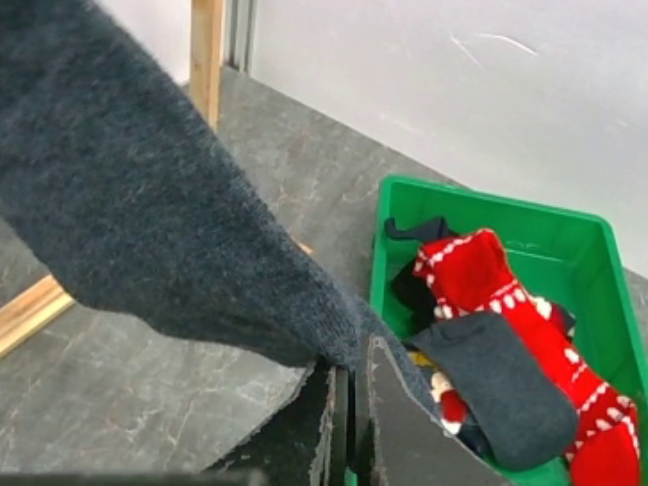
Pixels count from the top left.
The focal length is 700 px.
The distance from the camera to point (243, 86) is thirty-six inches.
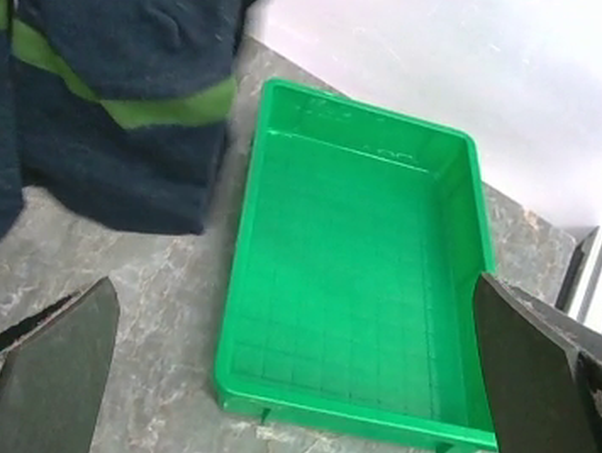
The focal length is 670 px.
The distance from the camera to point (379, 73) is thirty-three inches.
